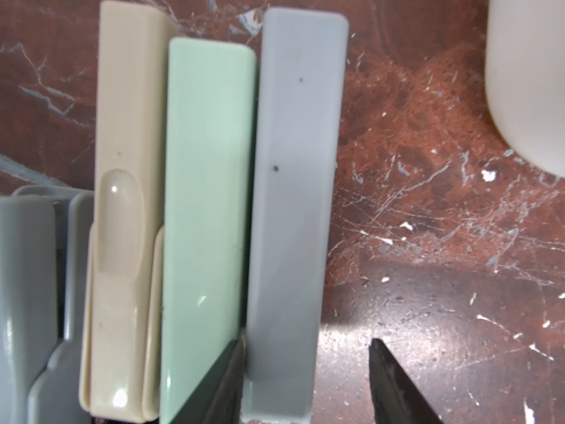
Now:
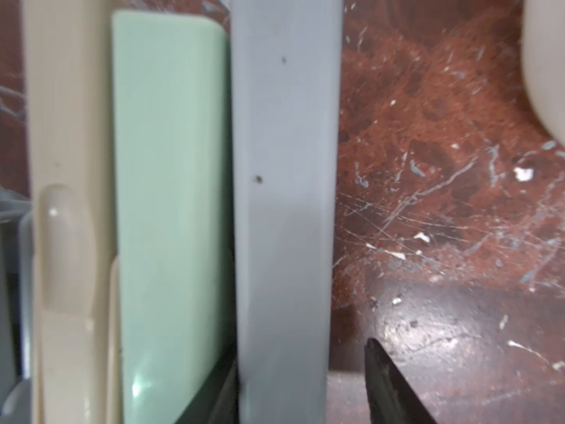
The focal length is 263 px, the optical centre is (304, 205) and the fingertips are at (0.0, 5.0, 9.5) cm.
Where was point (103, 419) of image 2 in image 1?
[142, 373]
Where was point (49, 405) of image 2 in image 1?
[96, 355]
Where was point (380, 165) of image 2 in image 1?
[373, 165]
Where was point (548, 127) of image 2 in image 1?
[507, 138]
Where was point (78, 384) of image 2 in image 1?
[123, 337]
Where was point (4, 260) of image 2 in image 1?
[55, 236]
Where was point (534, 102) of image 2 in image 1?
[496, 117]
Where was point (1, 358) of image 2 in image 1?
[49, 320]
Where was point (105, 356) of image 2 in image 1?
[147, 315]
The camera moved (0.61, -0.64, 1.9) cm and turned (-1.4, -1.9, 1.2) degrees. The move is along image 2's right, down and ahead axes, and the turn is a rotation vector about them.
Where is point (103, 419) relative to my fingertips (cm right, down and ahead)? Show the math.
Match in image 1: (142, 373)
Lens distortion: small
Without the rotation = (142, 373) rotated by (1.4, 1.9, -1.2) degrees = (159, 364)
Disparity in x = 159 − 103 = 56 px
Pixels from centre = 159 − 304 = -145 px
Depth = (focal length × move right − pixels from centre × move ahead) / disparity = (263 × 0.61 − (-145) × 1.9) / 56 = (160.43 − (-275.5)) / 56 = 435.93 / 56 = 7.8 cm
Right of the camera ≈ -6.0 cm
Down from the camera ≈ 6.0 cm
Offset = (right, down, depth) − fingertips = (-6.0, 6.0, 7.8) − (0.0, 5.0, 9.5) = (-6.0, 1.0, -1.7) cm
Would the fingertips close on that exact spot? no
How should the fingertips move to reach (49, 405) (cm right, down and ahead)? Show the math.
Match in image 1: (96, 355)
Lens distortion: small
Without the rotation = (96, 355) rotated by (1.4, 1.9, -1.2) degrees = (115, 347)
Disparity in x = 115 − 49 = 66 px
Pixels from centre = 115 − 304 = -189 px
Depth = (focal length × move right − pixels from centre × move ahead) / disparity = (263 × 0.61 − (-189) × 1.9) / 66 = (160.43 − (-359.1)) / 66 = 519.53 / 66 = 7.9 cm
Right of the camera ≈ -7.7 cm
Down from the camera ≈ 5.6 cm
Offset = (right, down, depth) − fingertips = (-7.7, 5.6, 7.9) − (0.0, 5.0, 9.5) = (-7.7, 0.6, -1.6) cm
Would the fingertips close on that exact spot? no
